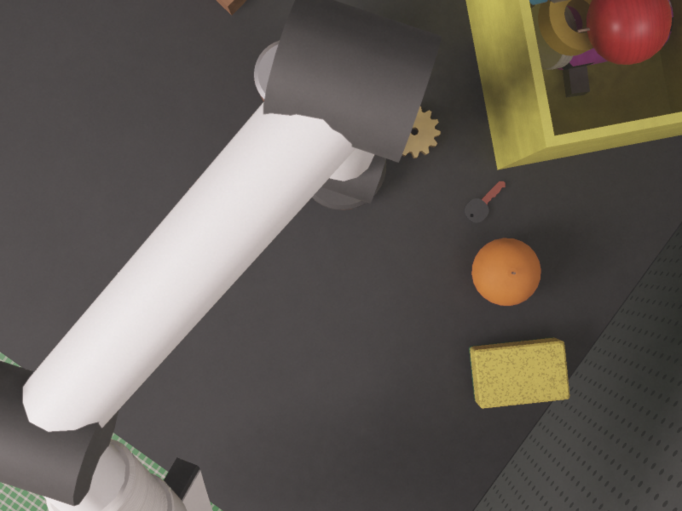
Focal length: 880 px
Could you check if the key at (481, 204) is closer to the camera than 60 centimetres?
No.
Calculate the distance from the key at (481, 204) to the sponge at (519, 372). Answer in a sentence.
The distance is about 18.1 centimetres.
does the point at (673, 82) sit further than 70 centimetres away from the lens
Yes.
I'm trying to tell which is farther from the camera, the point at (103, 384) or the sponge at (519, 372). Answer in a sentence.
It would be the sponge at (519, 372).
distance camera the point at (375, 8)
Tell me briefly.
Close to 94.0 centimetres.
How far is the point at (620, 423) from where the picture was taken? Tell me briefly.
Roughly 136.6 centimetres from the viewpoint.
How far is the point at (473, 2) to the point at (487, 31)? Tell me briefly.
Around 5.6 centimetres, point to point.
